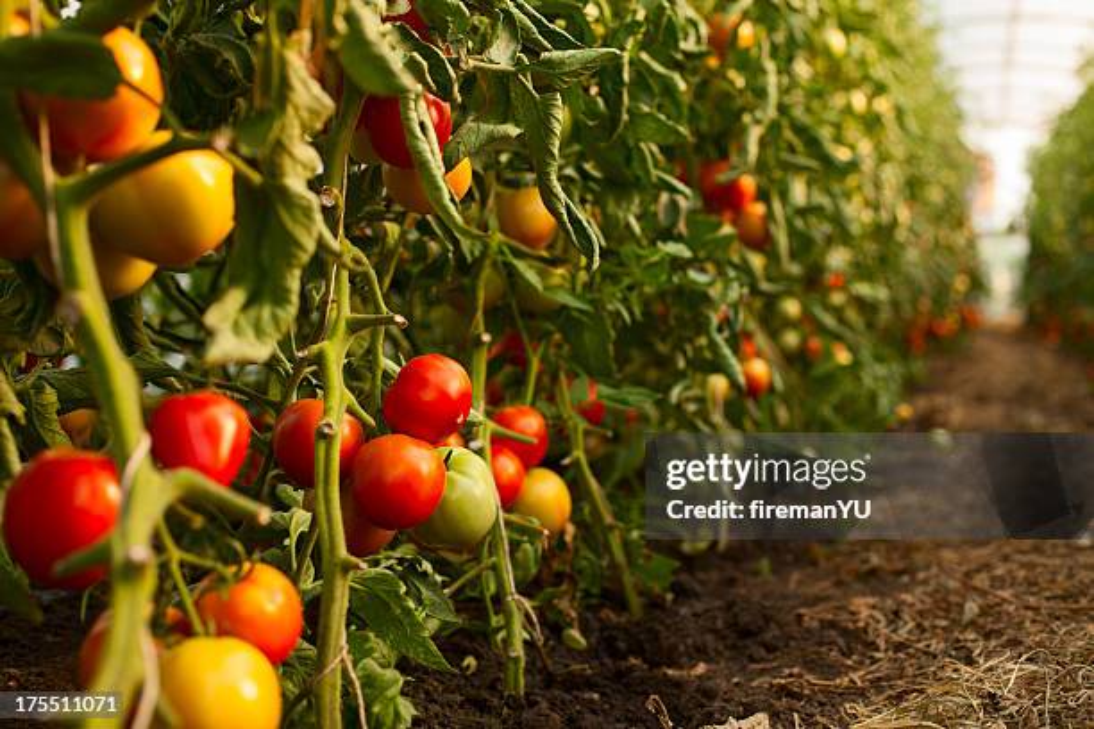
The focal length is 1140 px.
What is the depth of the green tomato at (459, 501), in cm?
96.5
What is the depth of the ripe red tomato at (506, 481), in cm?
119.3
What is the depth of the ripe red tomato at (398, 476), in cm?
81.6
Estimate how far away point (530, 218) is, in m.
1.298
